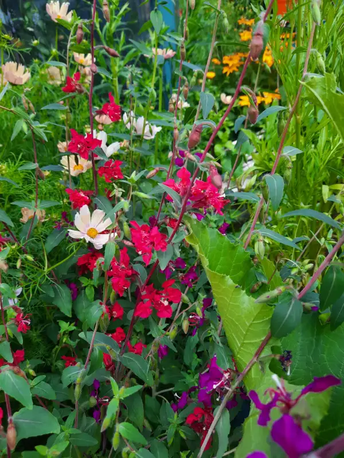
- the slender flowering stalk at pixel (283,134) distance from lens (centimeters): 42.7
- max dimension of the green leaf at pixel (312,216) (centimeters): 4.2
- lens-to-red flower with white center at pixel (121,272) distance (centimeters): 40.8
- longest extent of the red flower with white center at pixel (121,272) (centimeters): 3.8
